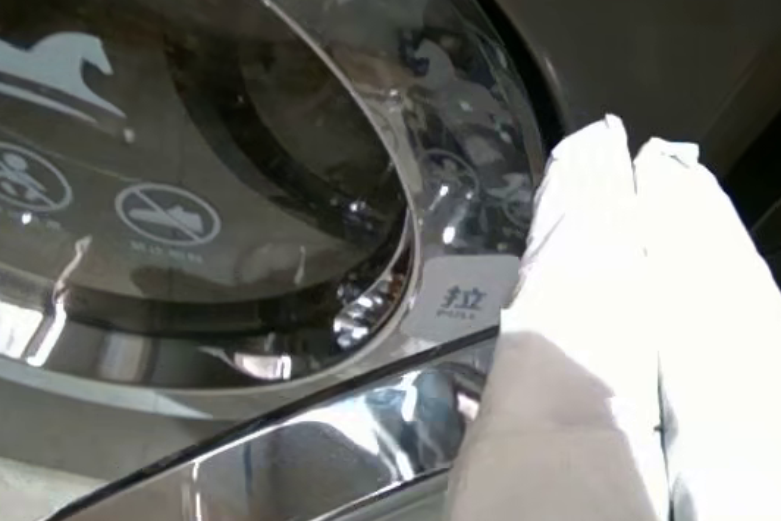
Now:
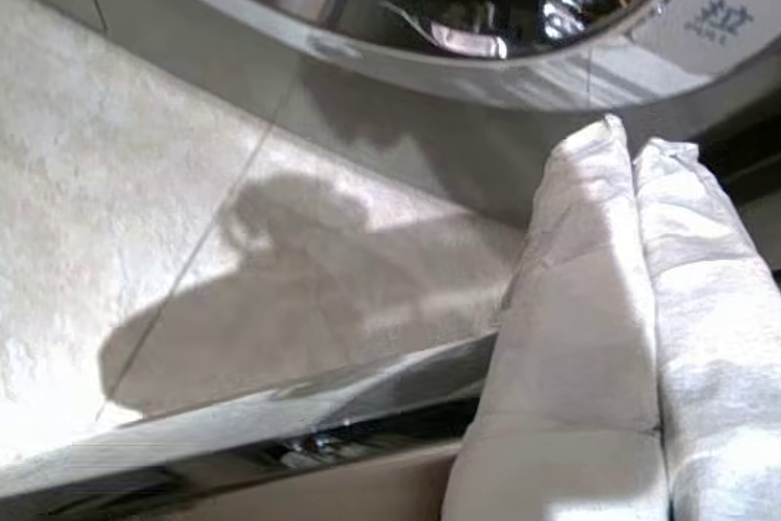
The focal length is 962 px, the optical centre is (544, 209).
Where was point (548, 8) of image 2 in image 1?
[337, 323]
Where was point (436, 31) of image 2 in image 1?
[248, 364]
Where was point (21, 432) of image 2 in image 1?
out of view
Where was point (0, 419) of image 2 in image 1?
out of view
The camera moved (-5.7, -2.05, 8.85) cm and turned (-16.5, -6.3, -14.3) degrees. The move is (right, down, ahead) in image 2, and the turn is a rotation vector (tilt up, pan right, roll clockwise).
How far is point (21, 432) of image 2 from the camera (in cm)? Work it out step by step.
Match in image 1: out of view, so can't triangulate
Depth by eye ≈ 83.9 cm
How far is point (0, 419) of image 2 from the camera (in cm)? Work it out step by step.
Match in image 1: out of view, so can't triangulate
Depth by eye ≈ 83.7 cm
